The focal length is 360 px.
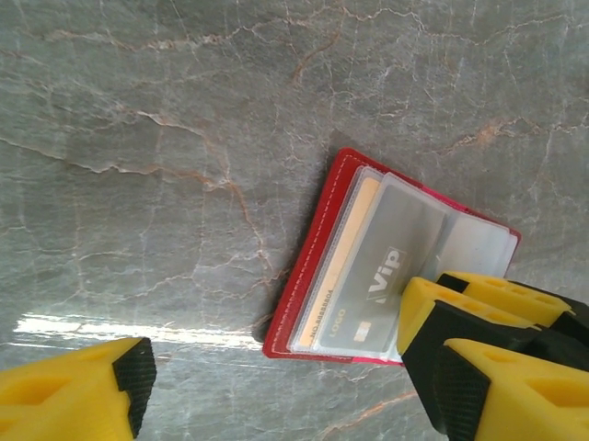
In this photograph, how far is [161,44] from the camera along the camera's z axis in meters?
0.127

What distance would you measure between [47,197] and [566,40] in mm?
286

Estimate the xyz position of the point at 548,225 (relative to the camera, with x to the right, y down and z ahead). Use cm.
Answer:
(18.6, 0.3, 25.7)

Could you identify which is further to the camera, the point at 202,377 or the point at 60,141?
the point at 202,377

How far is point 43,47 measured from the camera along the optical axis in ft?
0.371

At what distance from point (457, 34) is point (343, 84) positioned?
0.073 metres

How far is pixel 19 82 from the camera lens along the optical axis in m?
0.113

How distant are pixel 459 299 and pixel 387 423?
11.6cm

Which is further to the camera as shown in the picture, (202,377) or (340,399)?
(340,399)

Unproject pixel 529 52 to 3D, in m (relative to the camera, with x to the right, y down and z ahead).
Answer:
(0.138, -0.097, 0.207)

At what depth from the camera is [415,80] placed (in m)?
0.177

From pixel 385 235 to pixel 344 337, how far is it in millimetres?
56

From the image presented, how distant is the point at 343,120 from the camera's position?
0.543 feet

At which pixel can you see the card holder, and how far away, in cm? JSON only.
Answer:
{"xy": [317, 249], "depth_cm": 16.6}

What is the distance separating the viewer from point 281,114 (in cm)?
15.2

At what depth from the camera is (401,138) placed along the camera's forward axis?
182mm

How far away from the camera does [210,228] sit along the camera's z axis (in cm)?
15.1

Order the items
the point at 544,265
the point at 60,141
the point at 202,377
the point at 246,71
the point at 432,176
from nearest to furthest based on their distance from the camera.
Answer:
1. the point at 60,141
2. the point at 246,71
3. the point at 202,377
4. the point at 432,176
5. the point at 544,265
